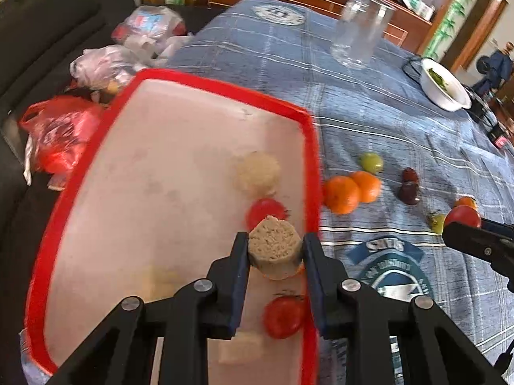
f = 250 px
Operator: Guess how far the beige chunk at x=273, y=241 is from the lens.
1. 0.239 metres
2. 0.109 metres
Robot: 2
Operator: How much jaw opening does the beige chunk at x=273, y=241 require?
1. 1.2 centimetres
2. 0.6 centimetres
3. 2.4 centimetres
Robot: 3
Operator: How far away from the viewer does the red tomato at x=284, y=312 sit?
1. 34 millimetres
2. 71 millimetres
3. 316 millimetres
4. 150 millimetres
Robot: 4
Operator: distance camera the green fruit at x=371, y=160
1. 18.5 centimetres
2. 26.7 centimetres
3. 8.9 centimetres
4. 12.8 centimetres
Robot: 2
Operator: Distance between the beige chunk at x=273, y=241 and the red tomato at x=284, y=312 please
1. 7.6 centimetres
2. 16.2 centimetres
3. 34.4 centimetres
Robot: 1
